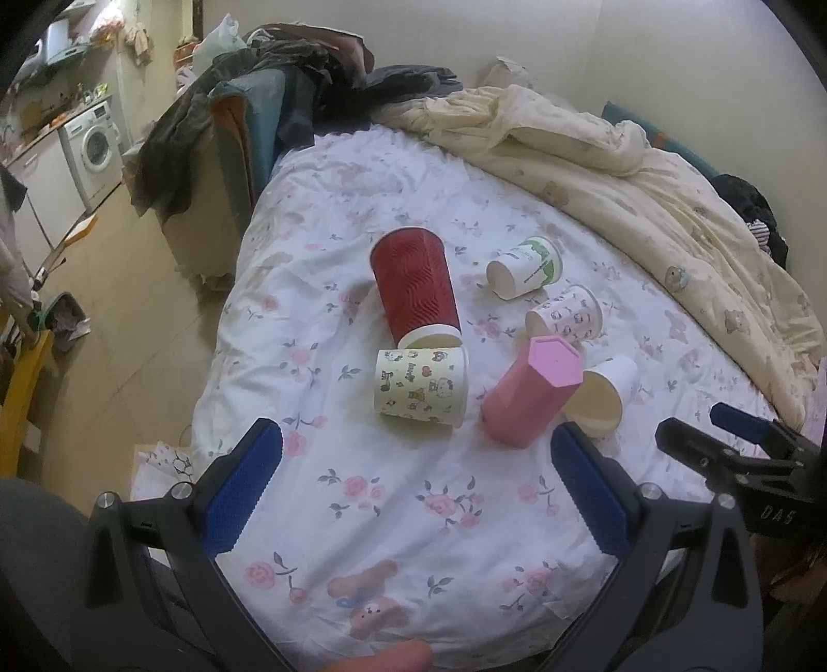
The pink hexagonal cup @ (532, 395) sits 221 mm from the camera.
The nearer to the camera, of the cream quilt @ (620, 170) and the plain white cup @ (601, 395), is the plain white cup.
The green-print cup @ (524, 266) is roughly 57 mm across.
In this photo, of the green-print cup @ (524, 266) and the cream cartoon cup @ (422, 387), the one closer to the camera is the cream cartoon cup.
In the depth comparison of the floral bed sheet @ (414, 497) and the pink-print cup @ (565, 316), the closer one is the floral bed sheet.
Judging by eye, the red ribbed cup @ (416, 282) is 288 mm from the camera.
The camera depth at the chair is 384 mm.
